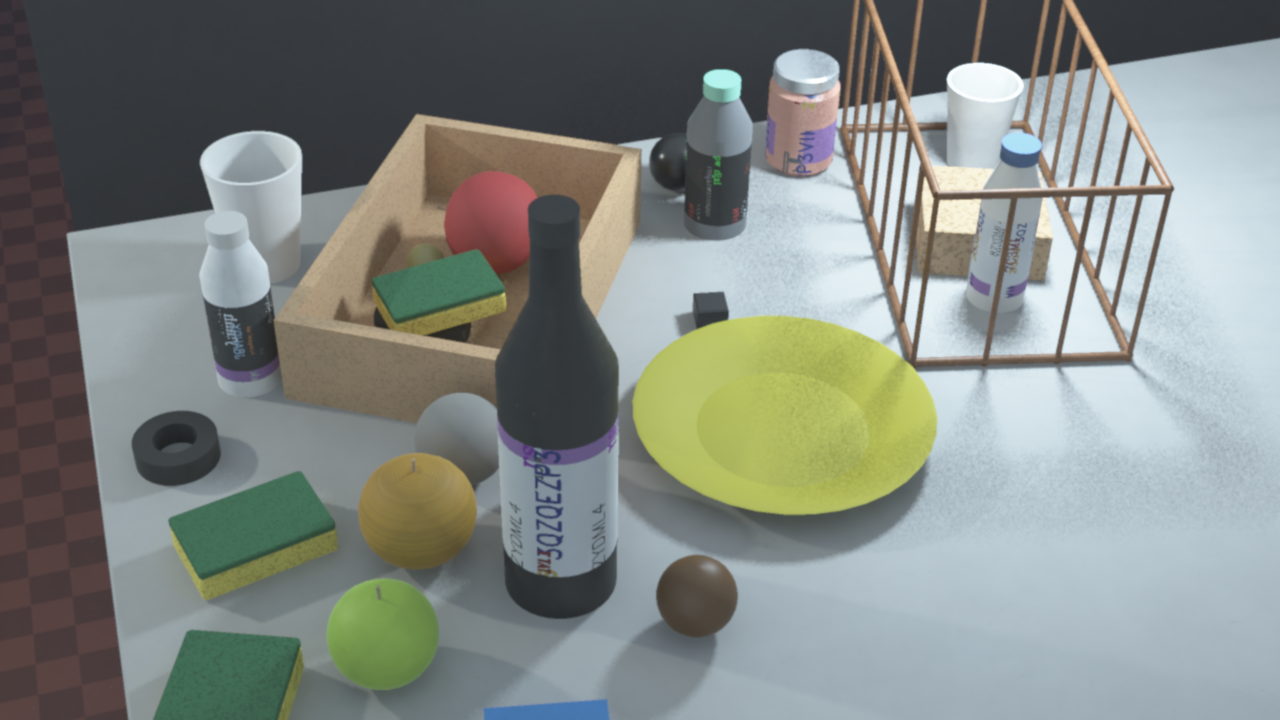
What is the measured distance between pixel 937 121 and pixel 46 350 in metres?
1.688

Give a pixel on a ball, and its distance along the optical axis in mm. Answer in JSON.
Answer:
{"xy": [461, 434], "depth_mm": 1221}

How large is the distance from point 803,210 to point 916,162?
0.443ft

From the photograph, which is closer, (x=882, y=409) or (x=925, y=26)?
(x=882, y=409)

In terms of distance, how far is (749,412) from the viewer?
52.24 inches

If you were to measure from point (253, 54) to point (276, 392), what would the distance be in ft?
2.032

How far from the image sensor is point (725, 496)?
1.231 meters

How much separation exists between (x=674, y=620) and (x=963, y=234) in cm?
48.0

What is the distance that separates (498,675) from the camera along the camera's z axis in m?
1.129

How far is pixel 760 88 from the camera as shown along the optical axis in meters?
2.071

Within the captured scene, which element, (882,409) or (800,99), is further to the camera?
(800,99)

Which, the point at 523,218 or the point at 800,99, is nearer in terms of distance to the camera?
the point at 523,218

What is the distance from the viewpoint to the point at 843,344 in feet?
4.495

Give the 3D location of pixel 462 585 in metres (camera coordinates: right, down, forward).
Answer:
(-0.120, 0.152, 1.190)

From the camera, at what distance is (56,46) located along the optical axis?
177.0 cm

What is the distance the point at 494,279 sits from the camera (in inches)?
54.12

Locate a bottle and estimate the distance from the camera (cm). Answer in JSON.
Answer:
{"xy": [239, 308], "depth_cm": 128.5}

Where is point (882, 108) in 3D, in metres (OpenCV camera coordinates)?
(0.200, -0.207, 1.456)

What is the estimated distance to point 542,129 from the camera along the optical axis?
6.598 feet
